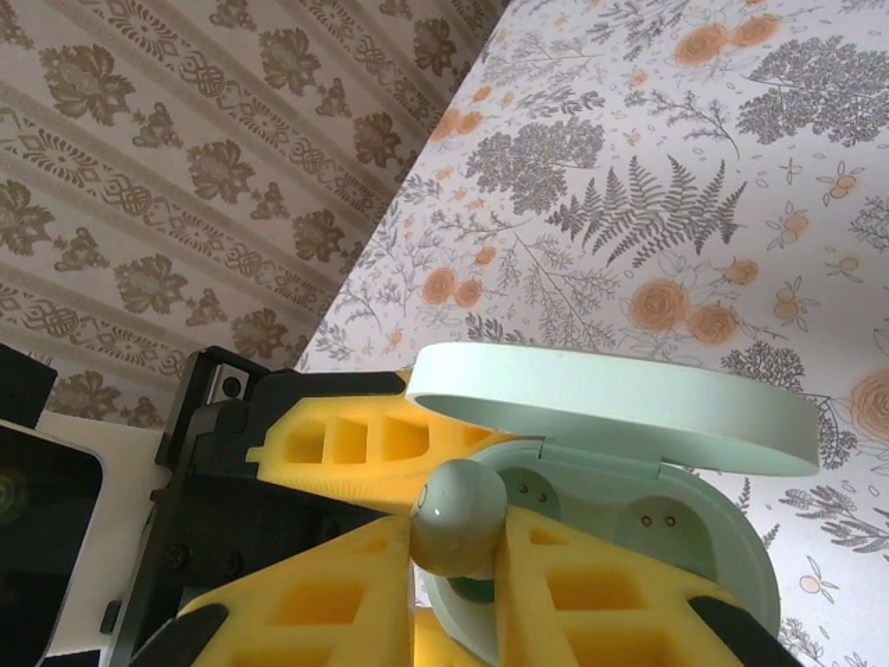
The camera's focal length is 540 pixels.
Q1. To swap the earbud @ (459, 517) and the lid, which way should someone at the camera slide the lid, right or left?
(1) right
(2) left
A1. 2

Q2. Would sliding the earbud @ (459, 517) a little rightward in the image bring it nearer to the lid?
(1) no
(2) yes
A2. 2

